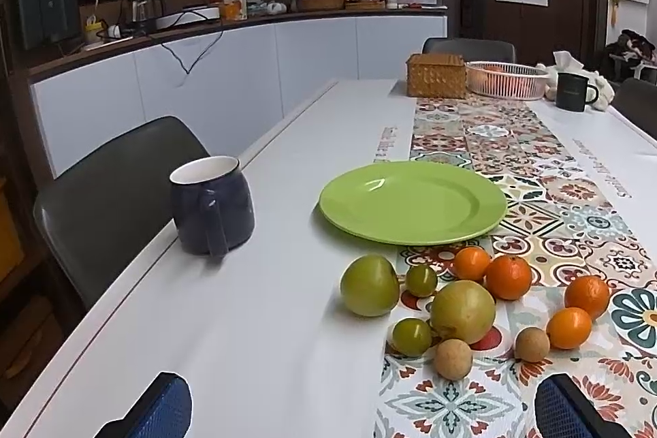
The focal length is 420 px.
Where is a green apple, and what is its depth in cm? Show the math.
Location: (369, 285)
Endpoints: (348, 310), (392, 265)
Span in the image = √((392 - 348)² + (310 - 265)²) = 63 px
Actual span ≈ 4.9 cm
Depth = focal length · actual span / span in the image = 420 · 4.9 / 63 = 32.7 cm
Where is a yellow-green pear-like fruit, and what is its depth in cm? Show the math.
Location: (463, 310)
Endpoints: (462, 280), (462, 342)
Span in the image = 342 - 280 = 62 px
Actual span ≈ 4.5 cm
Depth = focal length · actual span / span in the image = 420 · 4.5 / 62 = 30.5 cm
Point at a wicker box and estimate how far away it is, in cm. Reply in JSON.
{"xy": [436, 74], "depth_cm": 100.9}
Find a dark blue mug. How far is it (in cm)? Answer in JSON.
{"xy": [210, 205], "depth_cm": 38.0}
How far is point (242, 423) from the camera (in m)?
0.26
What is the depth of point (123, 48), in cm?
92.5
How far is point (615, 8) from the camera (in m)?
1.79
